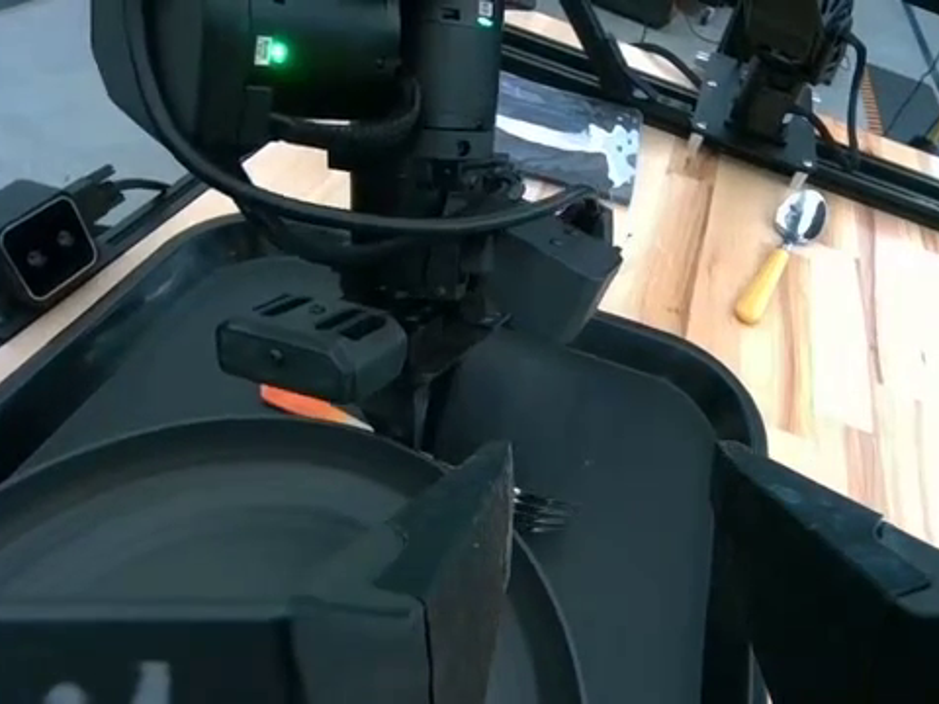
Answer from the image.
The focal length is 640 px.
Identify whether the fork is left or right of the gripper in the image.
Left, I think.
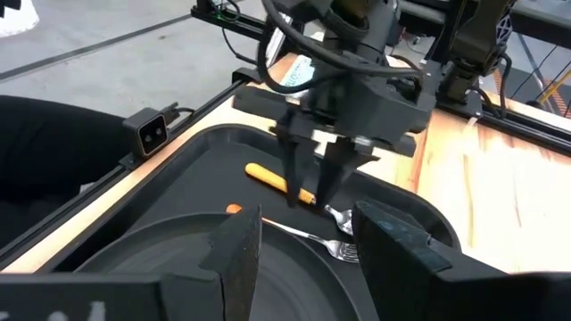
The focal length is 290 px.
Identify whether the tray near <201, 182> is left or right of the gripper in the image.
Left, I think.
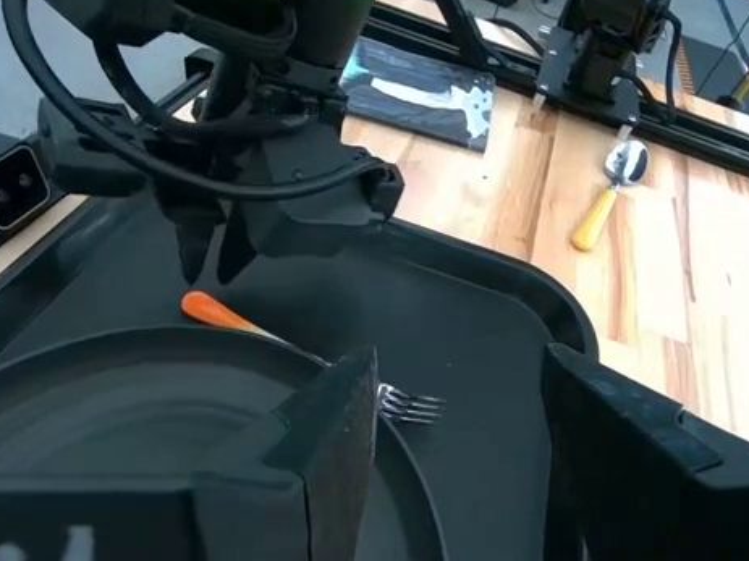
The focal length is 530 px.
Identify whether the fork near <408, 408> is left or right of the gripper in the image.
Left, I think.
